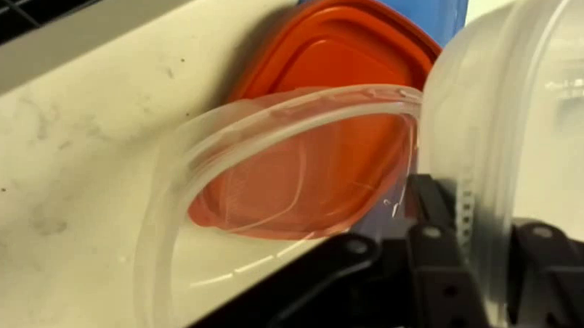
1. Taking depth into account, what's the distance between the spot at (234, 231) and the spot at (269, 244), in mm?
I'd say 36 mm.
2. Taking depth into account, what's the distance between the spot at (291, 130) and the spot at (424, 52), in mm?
I'd say 137 mm.
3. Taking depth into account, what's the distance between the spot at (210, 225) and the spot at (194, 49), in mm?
I'd say 109 mm.
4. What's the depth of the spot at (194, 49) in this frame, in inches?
10.8 in.
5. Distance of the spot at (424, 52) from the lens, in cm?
Somewhere near 33.9 cm.
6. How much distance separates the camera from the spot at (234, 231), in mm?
I'd say 342 mm.
